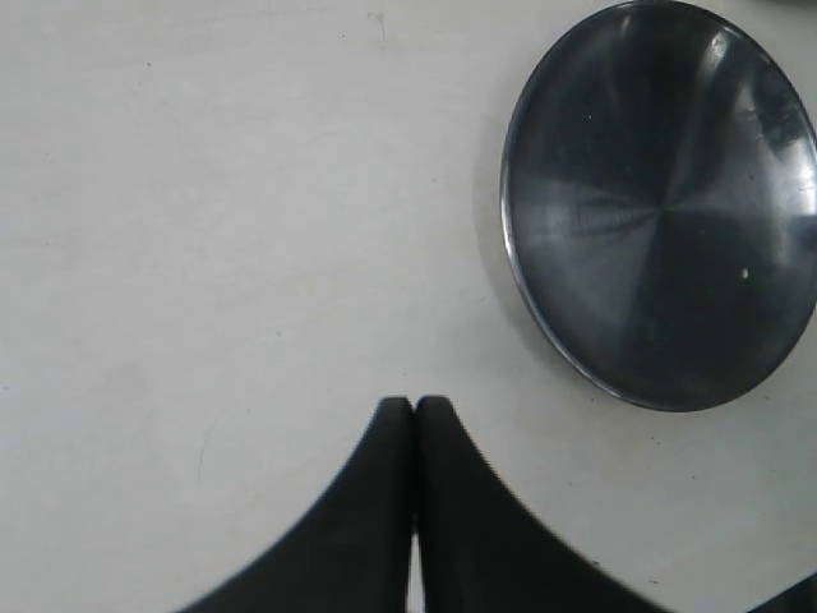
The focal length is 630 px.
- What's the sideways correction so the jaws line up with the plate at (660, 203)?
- 128mm to the right
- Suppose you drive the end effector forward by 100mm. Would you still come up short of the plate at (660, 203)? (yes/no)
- yes
